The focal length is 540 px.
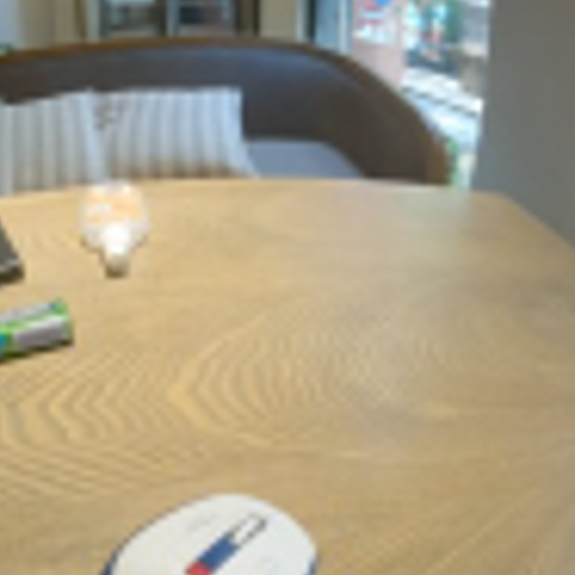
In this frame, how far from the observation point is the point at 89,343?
0.322m

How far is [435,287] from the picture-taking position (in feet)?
1.427

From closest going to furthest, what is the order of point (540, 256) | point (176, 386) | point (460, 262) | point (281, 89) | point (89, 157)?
point (176, 386) → point (460, 262) → point (540, 256) → point (89, 157) → point (281, 89)

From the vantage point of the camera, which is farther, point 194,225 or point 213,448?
point 194,225

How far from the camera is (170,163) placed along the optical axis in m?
1.128

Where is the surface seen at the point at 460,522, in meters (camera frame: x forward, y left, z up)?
(0.234, -0.089, -0.106)

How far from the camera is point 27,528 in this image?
200 millimetres

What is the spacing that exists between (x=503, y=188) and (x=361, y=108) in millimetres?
402

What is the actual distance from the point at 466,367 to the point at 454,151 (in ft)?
2.979

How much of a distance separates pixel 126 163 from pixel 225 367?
92.7cm

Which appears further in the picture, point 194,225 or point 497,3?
point 497,3

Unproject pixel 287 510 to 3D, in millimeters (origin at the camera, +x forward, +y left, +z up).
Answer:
(229, -3, -98)

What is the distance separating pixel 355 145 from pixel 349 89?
0.555ft

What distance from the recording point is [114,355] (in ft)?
1.027

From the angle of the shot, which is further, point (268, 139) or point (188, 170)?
point (268, 139)

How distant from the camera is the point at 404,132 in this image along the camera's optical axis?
1198mm

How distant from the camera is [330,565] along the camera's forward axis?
0.678ft

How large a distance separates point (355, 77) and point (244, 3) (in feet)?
4.830

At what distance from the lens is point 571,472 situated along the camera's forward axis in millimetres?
271

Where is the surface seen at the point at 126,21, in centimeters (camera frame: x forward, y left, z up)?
(229.6, 67.1, 131.3)

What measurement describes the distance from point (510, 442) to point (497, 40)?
4.002 feet

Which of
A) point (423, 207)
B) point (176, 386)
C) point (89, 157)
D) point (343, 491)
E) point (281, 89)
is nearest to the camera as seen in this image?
point (343, 491)

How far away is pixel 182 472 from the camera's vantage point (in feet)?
0.791
